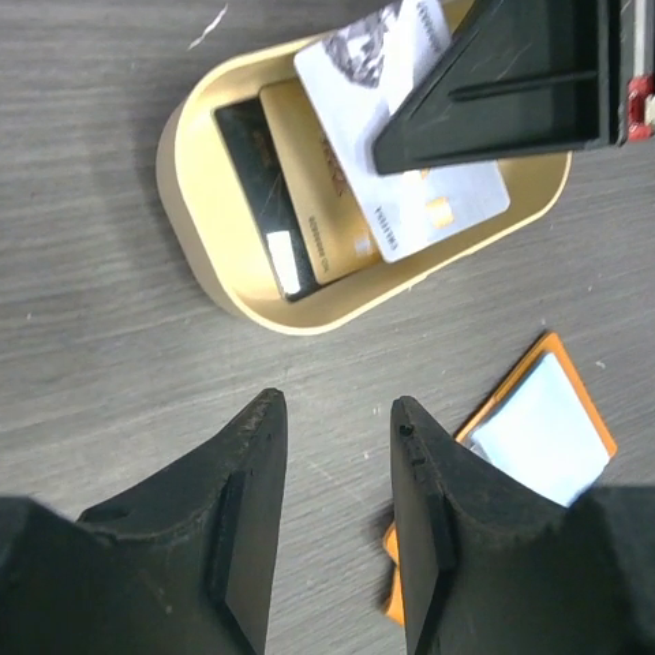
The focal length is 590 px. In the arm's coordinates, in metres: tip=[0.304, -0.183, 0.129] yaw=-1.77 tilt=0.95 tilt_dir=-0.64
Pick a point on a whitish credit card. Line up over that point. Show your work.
Whitish credit card: pixel (363, 67)
Spot straight below the gripper: (202, 363)
Offset right in the picture ≈ 0.037 m
Offset up in the picture ≈ 0.105 m
Picture right, in the arm's axes = (cos(yaw), sin(yaw)) = (cos(-1.77), sin(-1.77)) = (-0.198, -0.980)
Picture up, in the arm's axes = (-sin(yaw), cos(yaw)) = (0.980, -0.198)
Move = offset right × picture right + offset up × picture up = 0.037 × (-0.198, -0.980) + 0.105 × (0.980, -0.198) = (0.096, -0.057) m
Goal = tip + move = (0.304, -0.183) + (0.096, -0.057) = (0.400, -0.240) m
Distance to move = √(0.096² + (-0.057)²) = 0.112 m
Lined up already (within 0.02 m)? 0.112 ≥ 0.02, so no
